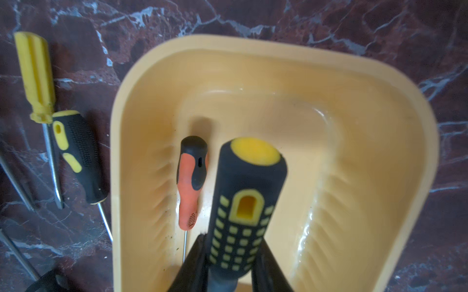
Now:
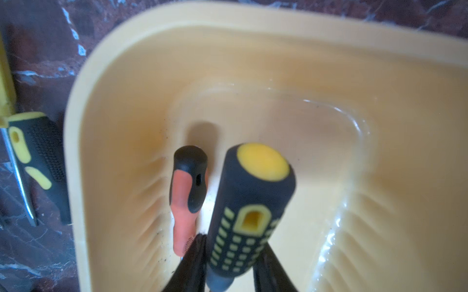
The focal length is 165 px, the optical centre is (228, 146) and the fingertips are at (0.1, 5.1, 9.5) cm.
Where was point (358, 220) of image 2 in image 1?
[332, 198]
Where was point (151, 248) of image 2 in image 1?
[159, 224]
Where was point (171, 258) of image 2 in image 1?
[176, 236]
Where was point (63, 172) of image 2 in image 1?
[91, 159]
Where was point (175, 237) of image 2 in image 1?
[181, 212]
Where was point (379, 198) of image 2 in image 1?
[348, 178]
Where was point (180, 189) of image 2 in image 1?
[185, 169]
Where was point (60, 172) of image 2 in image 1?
[88, 159]
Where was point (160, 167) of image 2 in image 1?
[169, 154]
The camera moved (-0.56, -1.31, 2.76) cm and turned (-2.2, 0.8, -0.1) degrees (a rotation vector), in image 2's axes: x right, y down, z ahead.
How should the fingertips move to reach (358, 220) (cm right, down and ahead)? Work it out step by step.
Match in image 1: (332, 198)
Lens distortion: small
Without the rotation = (332, 198) rotated by (2.2, -0.8, 0.1) degrees = (328, 191)
Shift in x = 328 - 358 = -30 px
Pixels from centre = 328 - 228 = 100 px
Depth = (focal length * move right - pixels from centre * move ahead) / shift = (165 * (-0.56) - 100 * 2.76) / (-30) = (-92.4 - 276) / (-30) = -368.4 / (-30) = 12.3 cm
Right of the camera ~ 9.8 cm
Down from the camera ~ 5.2 cm
From the fingertips = (right, down, depth) - fingertips = (9.8, 5.2, 12.3) - (0.1, 5.1, 9.5) = (9.7, 0.1, 2.8) cm
Would the fingertips close on that exact spot? no
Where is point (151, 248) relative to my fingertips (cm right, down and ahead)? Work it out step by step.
Match in image 1: (159, 224)
Lens distortion: small
Without the rotation = (159, 224) rotated by (2.2, -0.8, 0.1) degrees = (157, 217)
Shift in y = 217 - 248 = -31 px
Pixels from centre = 217 - 146 = 71 px
Depth = (focal length * move down - pixels from centre * move ahead) / shift = (165 * (-1.31) - 71 * 2.76) / (-31) = (-216.15 - 195.96) / (-31) = -412.11 / (-31) = 13.3 cm
Right of the camera ~ -6.2 cm
Down from the camera ~ 7.7 cm
From the fingertips = (right, down, depth) - fingertips = (-6.2, 7.7, 13.3) - (0.1, 5.1, 9.5) = (-6.3, 2.6, 3.8) cm
Would the fingertips close on that exact spot? no
